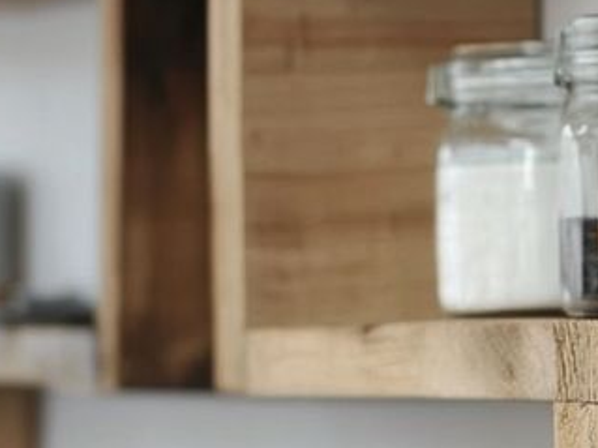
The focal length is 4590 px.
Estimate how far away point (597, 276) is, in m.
2.151
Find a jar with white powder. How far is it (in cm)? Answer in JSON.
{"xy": [497, 179], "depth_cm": 231.4}
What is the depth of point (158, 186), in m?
2.701
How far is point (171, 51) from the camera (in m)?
2.704
